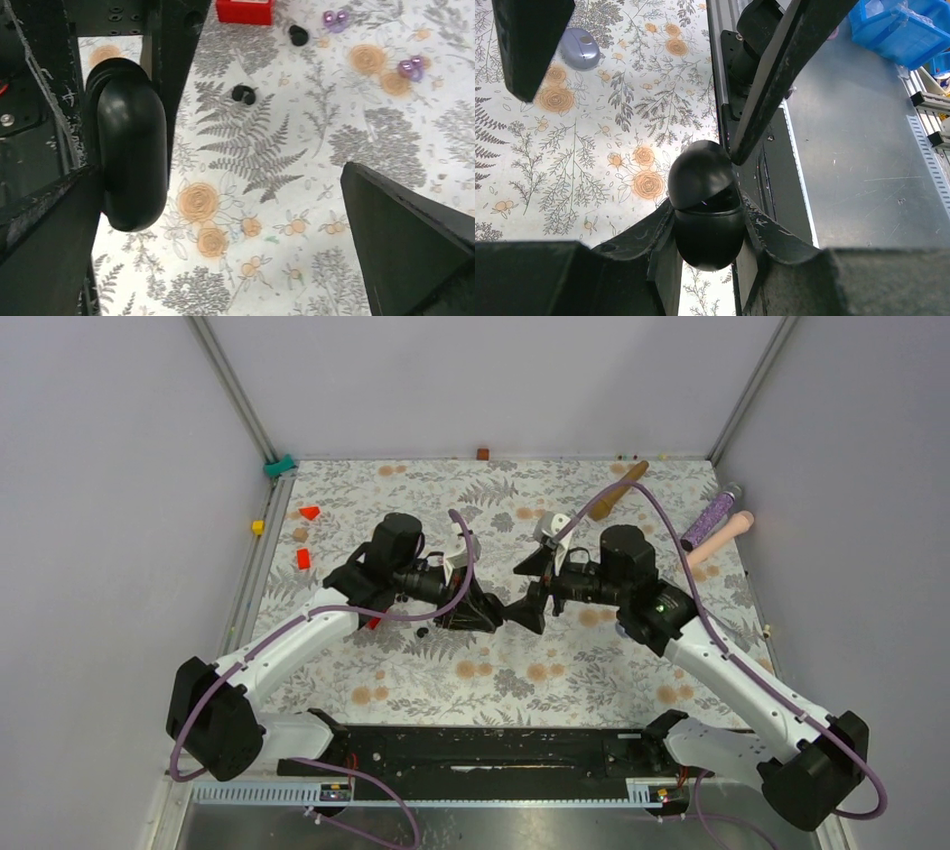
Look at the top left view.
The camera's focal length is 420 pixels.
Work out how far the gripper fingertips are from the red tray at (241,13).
Close to 368 millimeters.
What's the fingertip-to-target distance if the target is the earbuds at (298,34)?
Looks like 355 millimeters.
